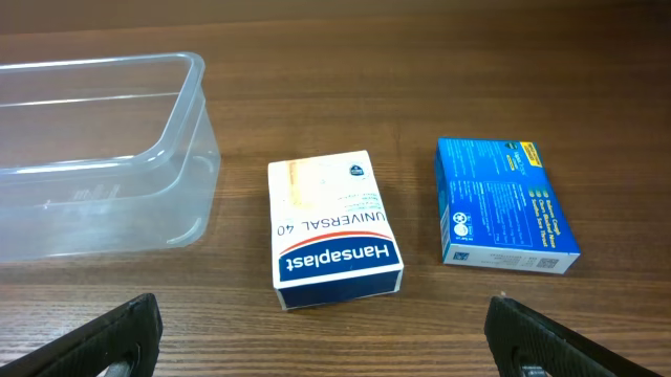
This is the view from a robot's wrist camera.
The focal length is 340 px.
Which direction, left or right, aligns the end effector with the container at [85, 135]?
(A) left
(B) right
A
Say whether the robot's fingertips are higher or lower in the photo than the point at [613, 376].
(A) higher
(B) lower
A
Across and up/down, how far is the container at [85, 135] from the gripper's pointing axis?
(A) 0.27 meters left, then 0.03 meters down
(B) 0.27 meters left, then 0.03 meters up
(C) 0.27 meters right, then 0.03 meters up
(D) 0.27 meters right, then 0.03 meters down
A
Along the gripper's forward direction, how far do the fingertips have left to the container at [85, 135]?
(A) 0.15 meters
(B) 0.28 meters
B
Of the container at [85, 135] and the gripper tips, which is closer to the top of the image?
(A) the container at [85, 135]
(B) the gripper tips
A
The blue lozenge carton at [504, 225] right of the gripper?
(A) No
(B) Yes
B
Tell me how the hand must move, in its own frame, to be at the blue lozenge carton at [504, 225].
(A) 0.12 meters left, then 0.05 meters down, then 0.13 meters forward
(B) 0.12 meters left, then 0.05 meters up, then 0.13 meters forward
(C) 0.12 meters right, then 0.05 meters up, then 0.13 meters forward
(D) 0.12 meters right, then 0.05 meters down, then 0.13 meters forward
D
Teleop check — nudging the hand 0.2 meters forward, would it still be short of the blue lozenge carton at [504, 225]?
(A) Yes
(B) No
B
